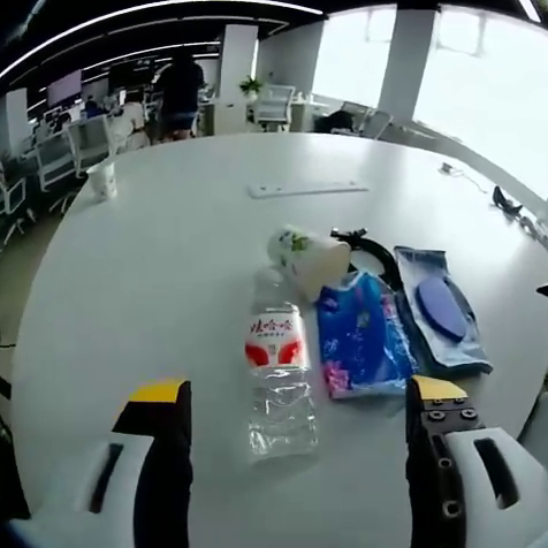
Which direction should the small bottle at (x=283, y=429) be nudged, left or right, to bring it sideways toward the small blue packet at (x=367, y=358) in the picture?
Answer: Right.
If things can only be pushed rightward in the camera's view, which of the small bottle at (x=283, y=429) or the small blue packet at (x=367, y=358) should be pushed to widen the gap between them?
Answer: The small blue packet.
Would the paper cup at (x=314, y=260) have a smaller row number than the small bottle at (x=283, y=429) in an image array where row 0 is the top?
Answer: Yes.
